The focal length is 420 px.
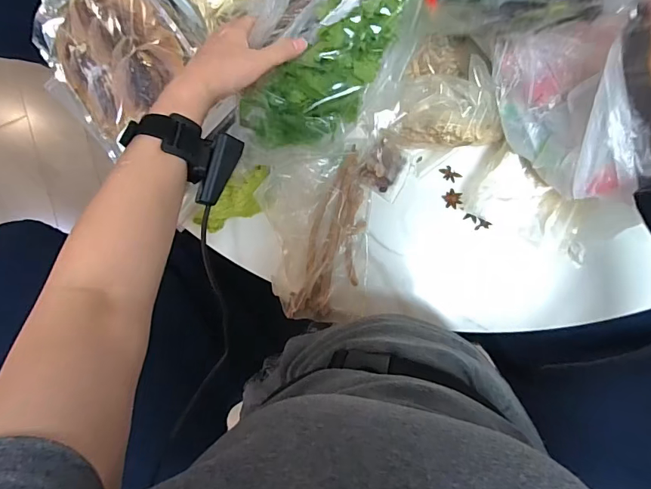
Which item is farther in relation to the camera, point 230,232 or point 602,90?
point 230,232

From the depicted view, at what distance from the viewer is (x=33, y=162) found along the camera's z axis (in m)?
1.56

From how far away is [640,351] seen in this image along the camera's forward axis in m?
0.66

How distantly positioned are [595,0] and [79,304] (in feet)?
1.44

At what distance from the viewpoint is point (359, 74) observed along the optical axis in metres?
0.42

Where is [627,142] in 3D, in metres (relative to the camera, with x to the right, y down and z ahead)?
(0.247, -0.084, 0.342)

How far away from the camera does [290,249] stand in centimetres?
52.9

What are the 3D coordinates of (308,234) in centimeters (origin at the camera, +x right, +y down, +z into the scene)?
(-2.3, -1.4, 55.0)

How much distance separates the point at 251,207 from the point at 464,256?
0.28 meters

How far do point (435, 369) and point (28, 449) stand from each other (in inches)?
11.28

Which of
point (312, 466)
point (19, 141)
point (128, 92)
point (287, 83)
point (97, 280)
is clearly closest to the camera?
point (312, 466)

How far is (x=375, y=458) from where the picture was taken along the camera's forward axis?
211mm

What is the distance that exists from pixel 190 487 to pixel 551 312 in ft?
1.56

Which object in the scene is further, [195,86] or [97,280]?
[195,86]

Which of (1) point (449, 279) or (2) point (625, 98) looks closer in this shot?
(2) point (625, 98)

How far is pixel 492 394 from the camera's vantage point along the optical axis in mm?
363

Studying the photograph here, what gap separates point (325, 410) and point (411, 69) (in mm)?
433

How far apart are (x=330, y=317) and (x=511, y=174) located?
0.918ft

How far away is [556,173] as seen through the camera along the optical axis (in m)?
0.41

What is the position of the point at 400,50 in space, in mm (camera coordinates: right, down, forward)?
(95, -246, 522)

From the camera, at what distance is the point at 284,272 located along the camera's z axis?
0.54m

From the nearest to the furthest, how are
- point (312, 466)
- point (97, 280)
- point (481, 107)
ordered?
point (312, 466), point (97, 280), point (481, 107)

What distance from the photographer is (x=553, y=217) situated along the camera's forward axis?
18.65 inches
